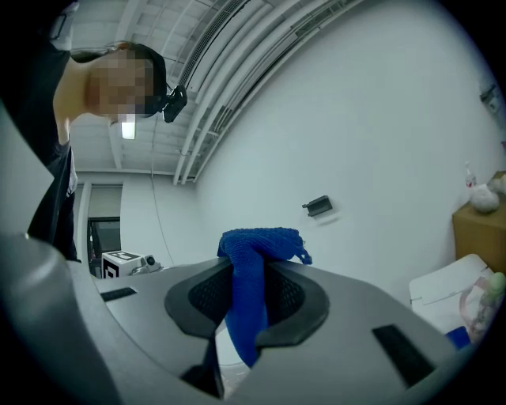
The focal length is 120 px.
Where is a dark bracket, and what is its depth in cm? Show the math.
Location: (317, 206)
Edges: (307, 211), (330, 201)
Span in pixels = sqrt((330 - 307)^2 + (211 - 201)^2) = 25 px
Actual span ≈ 16.8 cm
Distance from the camera = focal length * actual span / span in pixels = 120 * 16.8 / 25 = 80.6 cm
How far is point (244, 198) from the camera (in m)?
1.396
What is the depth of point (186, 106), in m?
1.361
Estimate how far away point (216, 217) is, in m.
1.926
